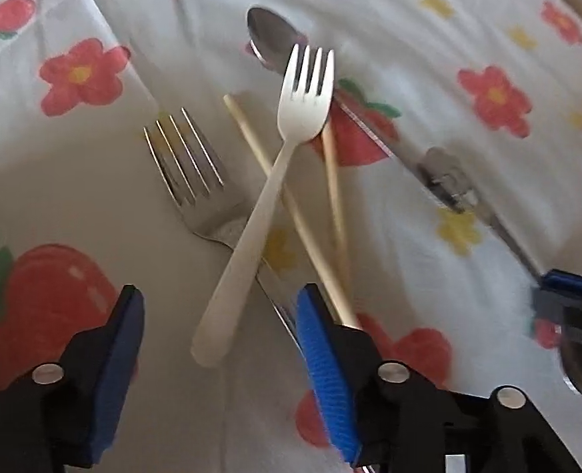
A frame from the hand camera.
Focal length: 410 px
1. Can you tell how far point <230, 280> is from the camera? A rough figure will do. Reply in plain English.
Somewhere near 0.15 meters.
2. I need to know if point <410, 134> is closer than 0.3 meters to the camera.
Yes
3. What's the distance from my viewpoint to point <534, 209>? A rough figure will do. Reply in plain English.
0.20 meters from the camera.
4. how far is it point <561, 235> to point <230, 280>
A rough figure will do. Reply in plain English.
0.18 meters
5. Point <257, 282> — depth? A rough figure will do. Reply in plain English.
Roughly 0.16 meters from the viewpoint.
